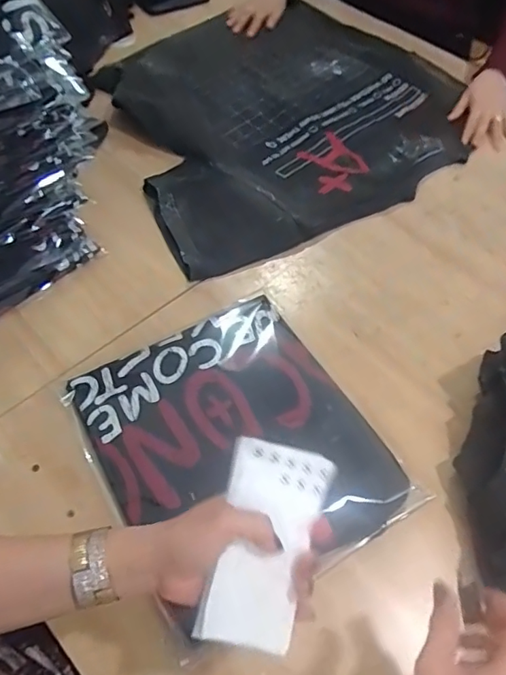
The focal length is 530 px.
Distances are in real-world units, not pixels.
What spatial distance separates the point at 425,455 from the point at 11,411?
469 mm

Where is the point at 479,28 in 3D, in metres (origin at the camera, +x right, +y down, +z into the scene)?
(0.492, -0.669, 1.141)

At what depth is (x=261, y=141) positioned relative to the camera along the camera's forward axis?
91.0 cm

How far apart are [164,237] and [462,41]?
0.918 m

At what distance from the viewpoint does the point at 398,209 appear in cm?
81.4

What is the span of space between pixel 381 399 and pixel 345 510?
0.153m

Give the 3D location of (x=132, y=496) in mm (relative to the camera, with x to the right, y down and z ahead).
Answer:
(-127, 167, 552)

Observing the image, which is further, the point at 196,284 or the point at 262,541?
the point at 196,284

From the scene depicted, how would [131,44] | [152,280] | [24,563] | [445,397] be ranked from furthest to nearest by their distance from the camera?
[131,44] > [152,280] > [445,397] > [24,563]

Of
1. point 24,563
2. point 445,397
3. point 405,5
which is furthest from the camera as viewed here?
point 405,5

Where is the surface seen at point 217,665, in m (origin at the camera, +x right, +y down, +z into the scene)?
(-0.032, 0.290, 0.466)

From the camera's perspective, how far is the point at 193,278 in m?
0.726

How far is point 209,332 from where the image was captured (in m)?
0.649

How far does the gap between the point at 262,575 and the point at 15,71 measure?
520 mm

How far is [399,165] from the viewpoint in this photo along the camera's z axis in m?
0.884

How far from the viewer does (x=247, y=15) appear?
3.650 feet

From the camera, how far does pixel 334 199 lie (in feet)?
2.712

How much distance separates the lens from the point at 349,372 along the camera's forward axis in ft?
2.160

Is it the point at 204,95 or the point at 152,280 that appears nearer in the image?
the point at 152,280

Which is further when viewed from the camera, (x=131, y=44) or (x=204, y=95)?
(x=131, y=44)

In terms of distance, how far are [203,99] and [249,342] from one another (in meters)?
0.502

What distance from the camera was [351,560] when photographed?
0.527 meters

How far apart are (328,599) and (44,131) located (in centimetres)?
59.9
